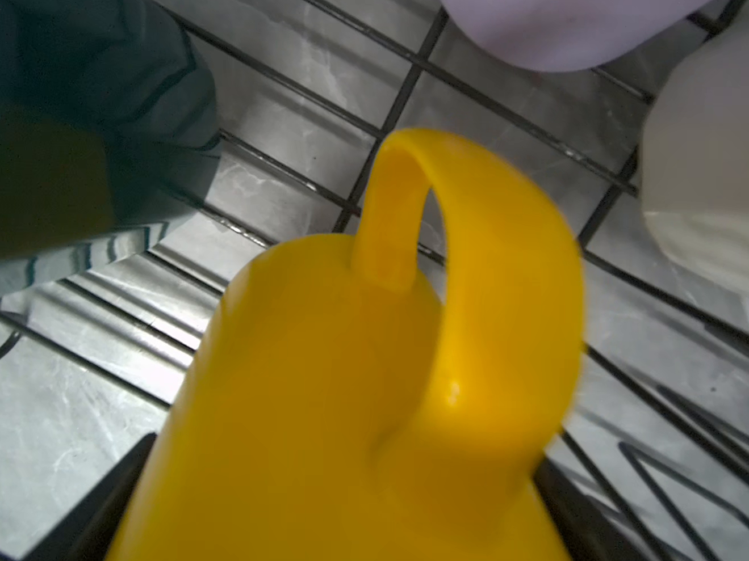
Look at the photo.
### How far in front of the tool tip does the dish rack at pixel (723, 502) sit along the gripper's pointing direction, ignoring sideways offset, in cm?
Around 4.2 cm.

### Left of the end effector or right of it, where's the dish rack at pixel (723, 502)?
Right.

